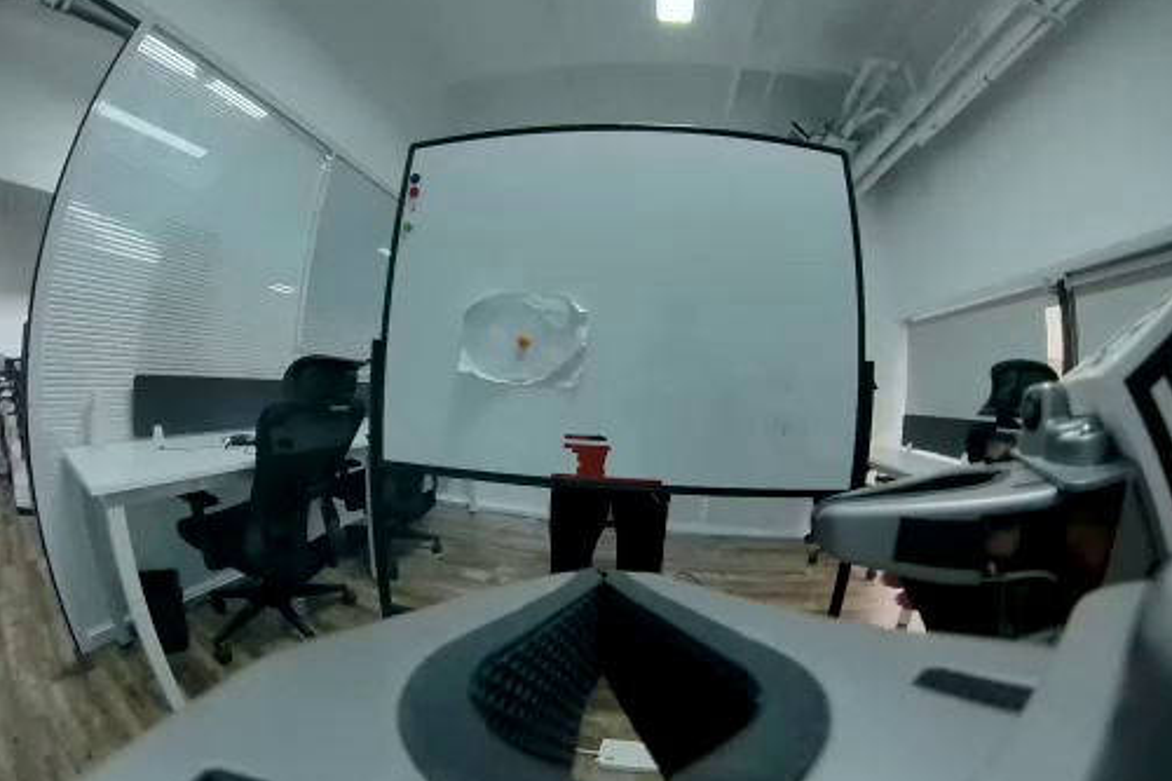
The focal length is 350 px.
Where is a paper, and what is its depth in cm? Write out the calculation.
Location: (516, 338)
Endpoints: (520, 385), (527, 294)
Span in the image = √((527 − 520)² + (385 − 294)²) = 91 px
Actual span ≈ 21.6 cm
Depth = focal length × actual span / span in the image = 350 × 21.6 / 91 = 83.1 cm
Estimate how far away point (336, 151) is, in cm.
167.0
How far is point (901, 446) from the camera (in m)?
2.40
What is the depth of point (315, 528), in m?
1.11
